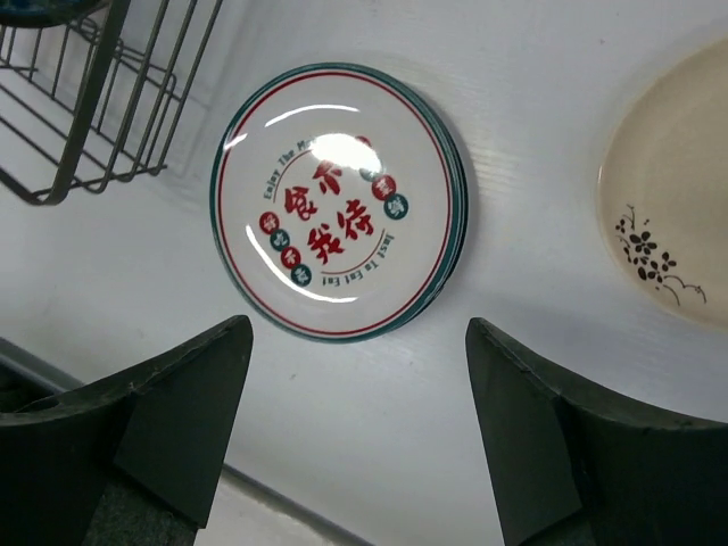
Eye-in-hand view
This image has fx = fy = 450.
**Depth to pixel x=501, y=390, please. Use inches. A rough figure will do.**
4 inches

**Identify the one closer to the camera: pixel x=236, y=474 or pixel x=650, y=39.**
Pixel x=650, y=39

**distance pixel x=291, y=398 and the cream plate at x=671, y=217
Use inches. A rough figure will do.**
11 inches

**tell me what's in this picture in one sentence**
an open black gripper is over a white surface with a stack of white plates with red chinese characters and green rims, a cream dish with a dark flower design on the right, and part of a wire rack at the top left.

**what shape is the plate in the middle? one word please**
round

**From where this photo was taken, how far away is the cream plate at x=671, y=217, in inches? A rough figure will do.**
9 inches

